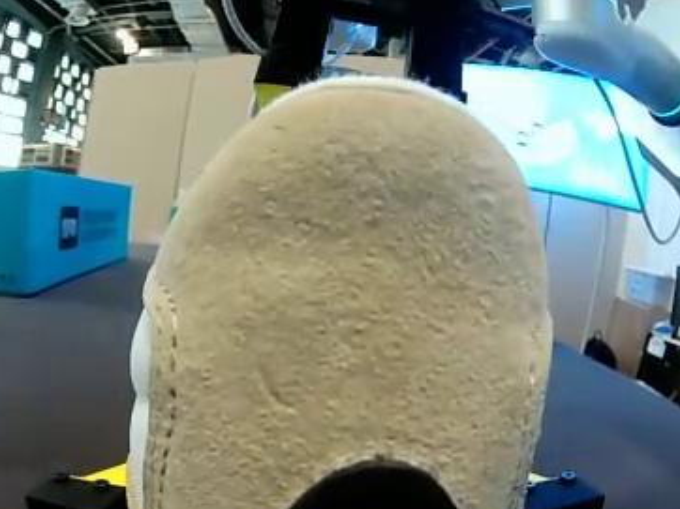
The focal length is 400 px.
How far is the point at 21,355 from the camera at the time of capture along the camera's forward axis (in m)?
0.201

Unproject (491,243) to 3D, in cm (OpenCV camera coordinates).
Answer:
(2.5, -0.2, 6.2)

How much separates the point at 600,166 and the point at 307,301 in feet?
6.607

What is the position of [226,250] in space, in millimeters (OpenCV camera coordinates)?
(-18, -1, 60)

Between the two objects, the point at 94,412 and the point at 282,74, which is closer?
the point at 282,74

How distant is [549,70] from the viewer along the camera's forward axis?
1.699 metres

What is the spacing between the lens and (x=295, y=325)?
0.058m

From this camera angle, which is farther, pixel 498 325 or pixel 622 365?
pixel 622 365

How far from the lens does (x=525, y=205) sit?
2.55 inches

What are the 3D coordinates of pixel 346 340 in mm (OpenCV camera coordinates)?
(1, 13, 58)

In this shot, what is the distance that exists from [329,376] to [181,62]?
9.053ft

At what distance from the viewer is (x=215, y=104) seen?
2286 mm

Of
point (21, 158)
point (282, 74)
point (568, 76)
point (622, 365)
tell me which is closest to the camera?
point (282, 74)

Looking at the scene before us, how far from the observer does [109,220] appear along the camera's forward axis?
1.887ft

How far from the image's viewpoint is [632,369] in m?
2.134

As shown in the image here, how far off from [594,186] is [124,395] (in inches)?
78.51

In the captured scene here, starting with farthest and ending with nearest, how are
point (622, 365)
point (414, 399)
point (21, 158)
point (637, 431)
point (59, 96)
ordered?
point (59, 96) > point (21, 158) > point (622, 365) > point (637, 431) > point (414, 399)

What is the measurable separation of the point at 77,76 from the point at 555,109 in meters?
6.547

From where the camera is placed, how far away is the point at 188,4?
14.285 ft

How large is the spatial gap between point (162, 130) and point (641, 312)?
3.450 meters

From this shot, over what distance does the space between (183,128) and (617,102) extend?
2.496m

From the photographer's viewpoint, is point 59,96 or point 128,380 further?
point 59,96

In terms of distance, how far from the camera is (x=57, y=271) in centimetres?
40.0
